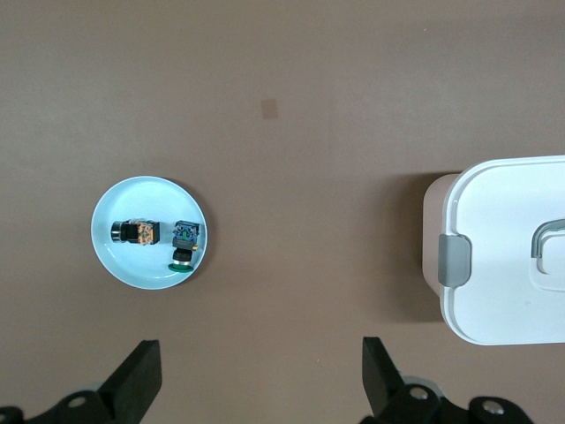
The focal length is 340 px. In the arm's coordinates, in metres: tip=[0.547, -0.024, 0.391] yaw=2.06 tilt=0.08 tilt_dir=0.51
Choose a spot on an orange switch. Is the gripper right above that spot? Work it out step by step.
Orange switch: at (135, 231)
Spot straight below the gripper: (278, 213)
Offset right in the picture ≈ -0.221 m
Offset up in the picture ≈ -0.019 m
Picture right, in the arm's axes = (cos(yaw), sin(yaw)) = (cos(2.06), sin(2.06)) = (-0.470, 0.883)
Picture up, in the arm's axes = (-sin(yaw), cos(yaw)) = (-0.883, -0.470)
Move = offset right · picture right + offset up · picture up = -0.221 · (-0.470, 0.883) + (-0.019) · (-0.883, -0.470) = (0.121, -0.186) m
Target = tip + move = (0.547, -0.024) + (0.121, -0.186) = (0.668, -0.210) m
Length of the move = √(0.121² + (-0.186)²) = 0.222 m
Lined up (within 0.02 m)? 0.222 ≥ 0.02, so no
